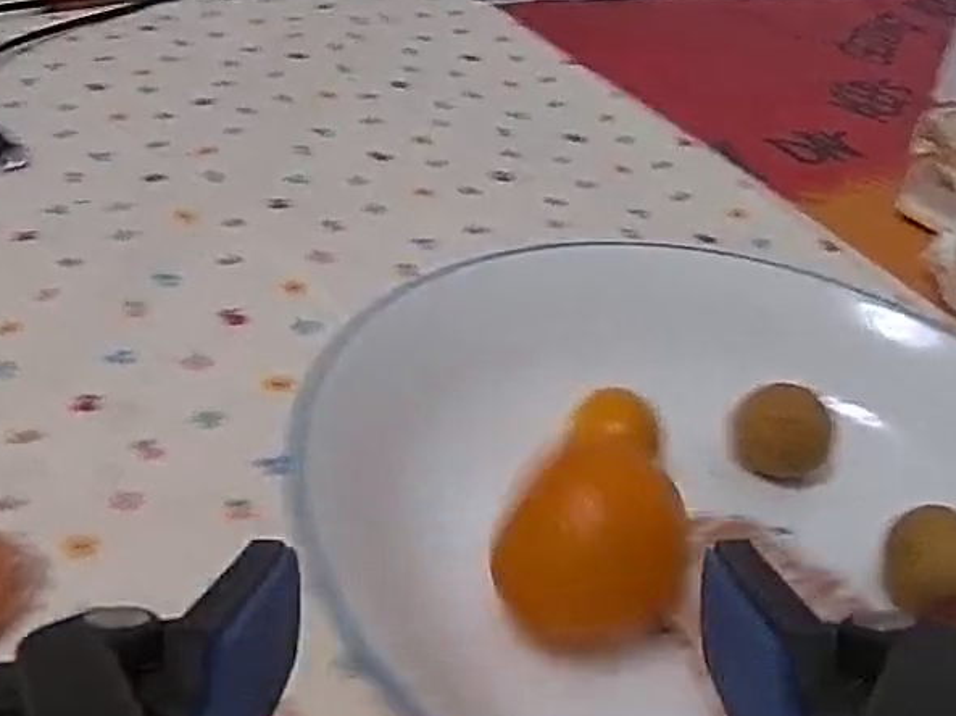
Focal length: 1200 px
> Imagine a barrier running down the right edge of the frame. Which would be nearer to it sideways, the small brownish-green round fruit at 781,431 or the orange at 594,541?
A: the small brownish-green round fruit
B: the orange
A: the small brownish-green round fruit
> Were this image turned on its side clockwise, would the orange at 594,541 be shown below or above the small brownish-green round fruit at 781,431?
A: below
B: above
B: above
